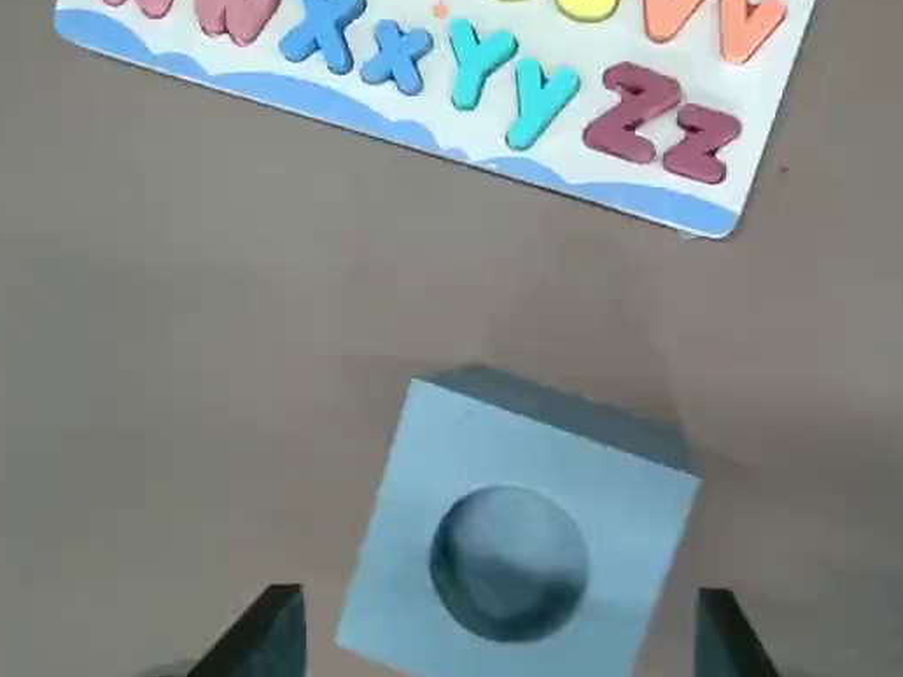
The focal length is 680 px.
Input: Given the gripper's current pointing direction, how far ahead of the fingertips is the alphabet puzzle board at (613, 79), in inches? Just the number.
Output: 4.8
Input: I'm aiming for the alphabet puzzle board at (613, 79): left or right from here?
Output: right
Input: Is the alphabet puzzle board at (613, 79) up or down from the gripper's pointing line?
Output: up
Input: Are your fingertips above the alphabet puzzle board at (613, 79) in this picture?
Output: no
